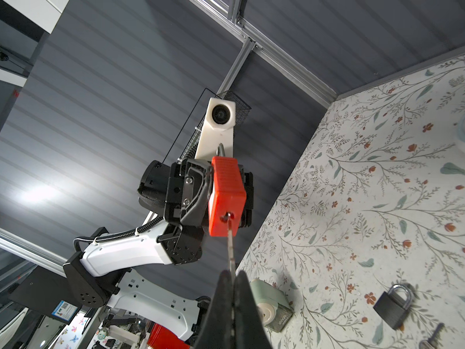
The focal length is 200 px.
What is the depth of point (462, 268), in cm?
22.6
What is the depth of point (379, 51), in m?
0.500
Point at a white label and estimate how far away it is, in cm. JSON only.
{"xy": [65, 310], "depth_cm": 73.6}
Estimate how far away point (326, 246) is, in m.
0.416
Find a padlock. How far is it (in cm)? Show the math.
Position in the image: (390, 307)
Edges: (382, 318), (410, 290)
Apparent size = √((410 - 382)² + (318 - 290)²) = 40 px
True size ≈ 5.1 cm
Distance = focal length · true size / apparent size = 200 · 5.1 / 40 = 25.5 cm
